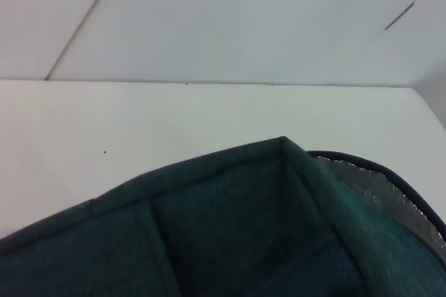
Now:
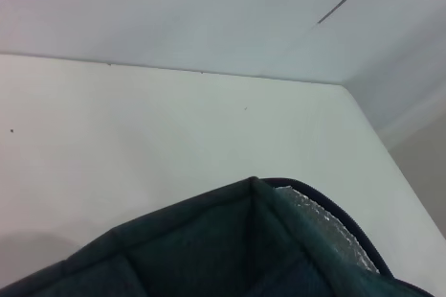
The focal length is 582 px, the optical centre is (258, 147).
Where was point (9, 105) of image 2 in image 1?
[98, 128]
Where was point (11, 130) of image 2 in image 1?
[102, 151]
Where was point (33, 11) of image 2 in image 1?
[117, 40]
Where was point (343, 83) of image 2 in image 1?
[412, 86]
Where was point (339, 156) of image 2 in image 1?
[411, 161]
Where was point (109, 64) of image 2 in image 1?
[185, 83]
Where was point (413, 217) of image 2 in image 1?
out of view
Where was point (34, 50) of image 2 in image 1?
[118, 75]
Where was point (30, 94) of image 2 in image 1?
[116, 116]
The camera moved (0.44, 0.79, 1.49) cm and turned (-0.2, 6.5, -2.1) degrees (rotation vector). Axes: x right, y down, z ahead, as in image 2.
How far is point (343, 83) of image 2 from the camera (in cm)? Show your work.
In image 1: (412, 86)
Lens distortion: small
With the camera's turn undone = (412, 86) rotated by (0.2, -6.5, 2.1) degrees = (345, 90)
Disparity in y = 90 - 83 = 7 px, too small to triangulate
Depth ≈ 89.9 cm
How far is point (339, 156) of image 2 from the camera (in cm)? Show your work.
In image 1: (411, 161)
Lens distortion: small
With the camera's turn undone = (411, 161) rotated by (0.2, -6.5, 2.1) degrees = (342, 163)
Disparity in y = 163 - 156 = 7 px, too small to triangulate
Depth ≈ 76.2 cm
